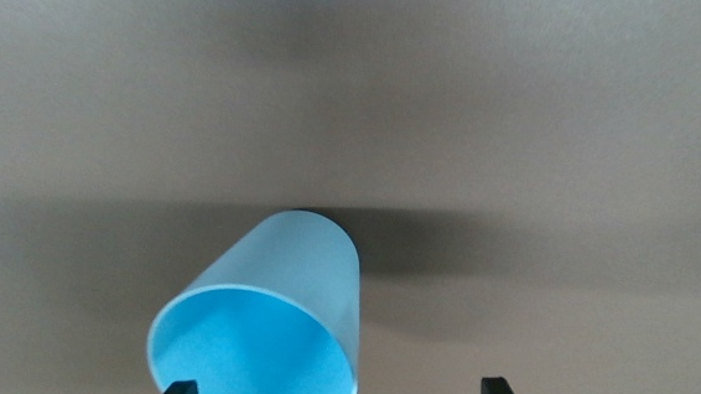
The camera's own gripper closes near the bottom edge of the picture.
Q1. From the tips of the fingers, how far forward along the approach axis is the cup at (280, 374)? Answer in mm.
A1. About 43 mm.

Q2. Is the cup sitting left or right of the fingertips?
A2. Left.

